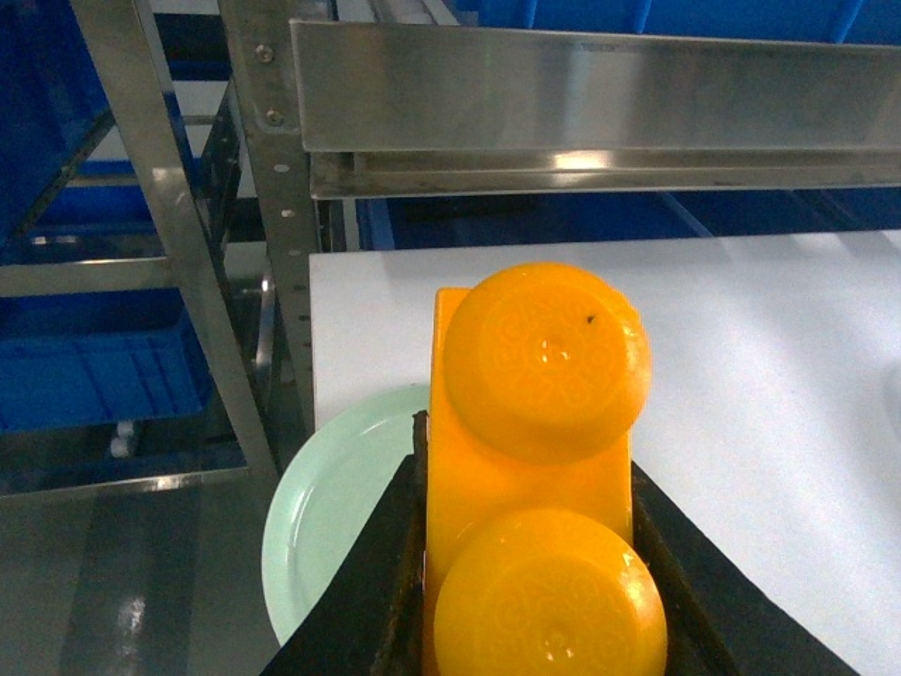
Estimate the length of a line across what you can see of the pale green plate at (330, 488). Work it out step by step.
True span ≈ 13.1 cm
Endpoints: (264, 596), (393, 389)
Span in the image = √((393 - 264)² + (596 - 389)²) = 244 px
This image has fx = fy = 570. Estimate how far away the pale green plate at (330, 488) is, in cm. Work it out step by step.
Distance = focal length · true span / span in the image = 570 · 13.1 / 244 = 30.6 cm
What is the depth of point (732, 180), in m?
0.428
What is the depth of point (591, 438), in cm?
7.0
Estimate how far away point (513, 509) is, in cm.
7.6
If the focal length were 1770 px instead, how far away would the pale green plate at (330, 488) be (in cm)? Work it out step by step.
Distance = focal length · true span / span in the image = 1770 · 13.1 / 244 = 95.0 cm
